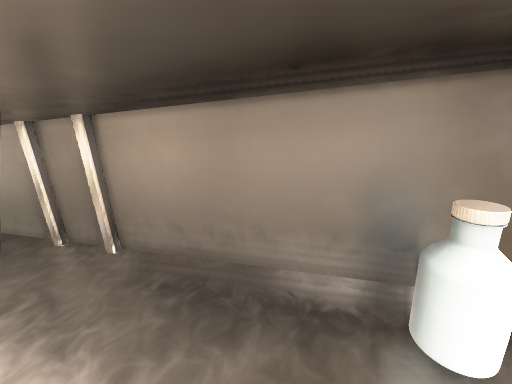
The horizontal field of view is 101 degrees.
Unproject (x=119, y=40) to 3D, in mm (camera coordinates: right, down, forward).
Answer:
(-113, -126, 176)

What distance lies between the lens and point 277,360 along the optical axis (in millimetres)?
334

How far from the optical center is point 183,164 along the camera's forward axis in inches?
22.11

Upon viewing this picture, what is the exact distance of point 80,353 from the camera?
36.3 centimetres

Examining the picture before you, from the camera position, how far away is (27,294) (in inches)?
20.34

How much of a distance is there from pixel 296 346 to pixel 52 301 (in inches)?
21.72

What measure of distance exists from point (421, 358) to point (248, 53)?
1.599ft

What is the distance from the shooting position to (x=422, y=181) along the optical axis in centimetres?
41.6

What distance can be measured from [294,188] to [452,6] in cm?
36.6

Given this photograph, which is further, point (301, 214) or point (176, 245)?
point (176, 245)

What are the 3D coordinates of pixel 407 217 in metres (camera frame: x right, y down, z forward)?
(0.314, 0.053, 0.441)

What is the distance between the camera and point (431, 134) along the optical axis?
39.3 centimetres

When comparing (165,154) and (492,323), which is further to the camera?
(165,154)

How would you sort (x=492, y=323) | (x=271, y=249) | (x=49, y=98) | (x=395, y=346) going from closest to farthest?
(x=492, y=323) → (x=395, y=346) → (x=49, y=98) → (x=271, y=249)

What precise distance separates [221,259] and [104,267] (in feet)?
1.11

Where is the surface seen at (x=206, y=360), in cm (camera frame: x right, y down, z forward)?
(-7.9, 26.9, 34.0)

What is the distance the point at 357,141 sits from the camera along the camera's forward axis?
43.1 cm

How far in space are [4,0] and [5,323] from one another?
0.61m

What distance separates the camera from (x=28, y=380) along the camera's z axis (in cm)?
32.5

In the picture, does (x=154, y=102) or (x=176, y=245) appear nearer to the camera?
(x=154, y=102)

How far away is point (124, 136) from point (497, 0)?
696 mm

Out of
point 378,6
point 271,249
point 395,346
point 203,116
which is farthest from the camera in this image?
point 271,249

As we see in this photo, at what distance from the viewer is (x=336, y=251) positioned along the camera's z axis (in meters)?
0.50
